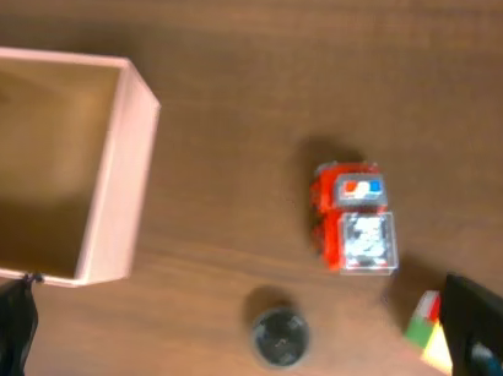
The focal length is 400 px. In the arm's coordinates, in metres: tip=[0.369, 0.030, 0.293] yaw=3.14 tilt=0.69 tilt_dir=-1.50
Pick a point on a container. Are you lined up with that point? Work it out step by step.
Container: at (7, 199)
Going straight down, the gripper lands at: (246, 270)
Error right in the picture ≈ -0.254 m
Error up in the picture ≈ 0.072 m
Picture right, in the arm's axes = (cos(yaw), sin(yaw)) = (cos(3.14), sin(3.14)) = (-1.000, 0.002)
Picture up, in the arm's axes = (-sin(yaw), cos(yaw)) = (-0.002, -1.000)
Move = error right × picture right + error up × picture up = -0.254 × (-1.000, 0.002) + 0.072 × (-0.002, -1.000) = (0.254, -0.073) m
Goal = tip + move = (0.369, 0.030) + (0.254, -0.073) = (0.623, -0.043) m
Length of the move = √(0.254² + (-0.073)²) = 0.264 m
Lined up (within 0.02 m)? 0.264 ≥ 0.02, so no
